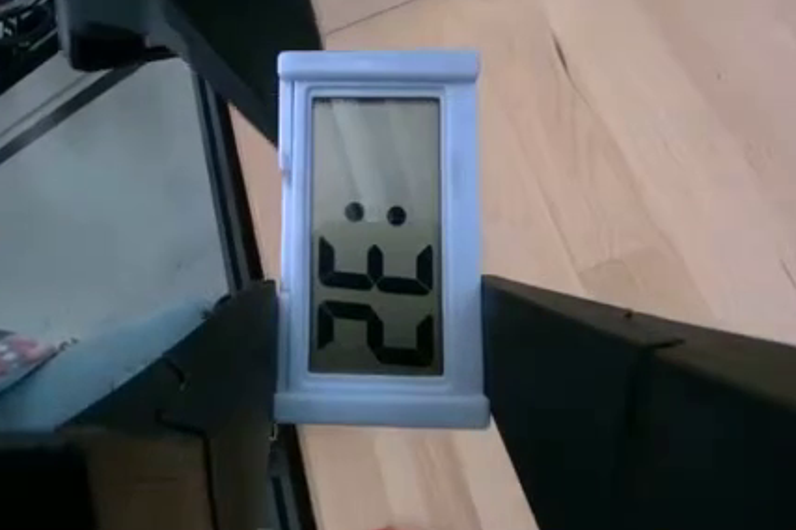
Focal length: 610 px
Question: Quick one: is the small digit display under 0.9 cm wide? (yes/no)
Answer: No

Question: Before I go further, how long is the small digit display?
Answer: ~4.6 cm

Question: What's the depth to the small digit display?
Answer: ~10.4 cm

